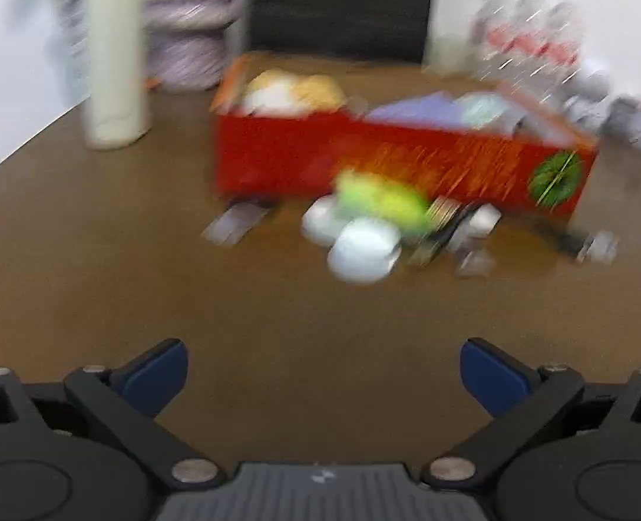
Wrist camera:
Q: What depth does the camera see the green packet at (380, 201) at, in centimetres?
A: 29.2 cm
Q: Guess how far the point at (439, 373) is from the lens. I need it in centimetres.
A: 21.1 cm
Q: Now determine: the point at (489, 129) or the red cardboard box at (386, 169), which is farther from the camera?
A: the point at (489, 129)
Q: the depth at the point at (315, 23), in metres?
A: 0.534 m
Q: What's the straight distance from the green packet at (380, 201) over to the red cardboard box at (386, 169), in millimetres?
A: 43 mm
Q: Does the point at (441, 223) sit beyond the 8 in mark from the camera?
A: yep
